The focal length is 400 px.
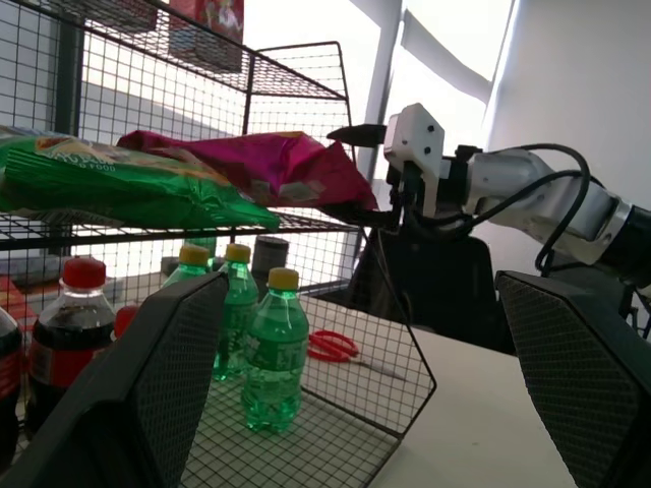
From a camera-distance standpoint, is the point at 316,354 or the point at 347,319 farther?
the point at 347,319

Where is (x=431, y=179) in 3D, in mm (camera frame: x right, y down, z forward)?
(88, -57, 324)

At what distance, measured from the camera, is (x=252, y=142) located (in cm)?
31.9

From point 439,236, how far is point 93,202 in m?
0.298

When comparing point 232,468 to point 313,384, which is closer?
point 232,468

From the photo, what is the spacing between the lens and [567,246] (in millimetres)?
365

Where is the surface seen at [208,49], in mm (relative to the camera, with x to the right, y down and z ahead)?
(-111, -193, 381)

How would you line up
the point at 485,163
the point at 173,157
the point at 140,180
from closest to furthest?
the point at 140,180 → the point at 173,157 → the point at 485,163

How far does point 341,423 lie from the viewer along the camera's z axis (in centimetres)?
42.2

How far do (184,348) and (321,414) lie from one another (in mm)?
394

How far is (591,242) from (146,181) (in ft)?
1.178

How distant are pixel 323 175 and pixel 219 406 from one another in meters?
0.268

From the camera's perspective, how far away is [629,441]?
60mm

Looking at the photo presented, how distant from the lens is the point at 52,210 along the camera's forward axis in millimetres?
169

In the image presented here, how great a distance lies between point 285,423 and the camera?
0.389m

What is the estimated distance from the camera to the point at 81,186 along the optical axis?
168 millimetres

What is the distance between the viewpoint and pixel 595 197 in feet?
1.104

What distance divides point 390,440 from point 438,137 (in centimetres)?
29.9

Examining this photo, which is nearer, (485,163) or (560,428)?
(560,428)

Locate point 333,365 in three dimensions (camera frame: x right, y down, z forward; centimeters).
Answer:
(1.4, 16.2, 55.7)

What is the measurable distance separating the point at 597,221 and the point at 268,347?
1.017 ft

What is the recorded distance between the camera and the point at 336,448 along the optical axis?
0.380m

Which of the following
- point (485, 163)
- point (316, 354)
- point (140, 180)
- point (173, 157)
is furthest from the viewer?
point (316, 354)
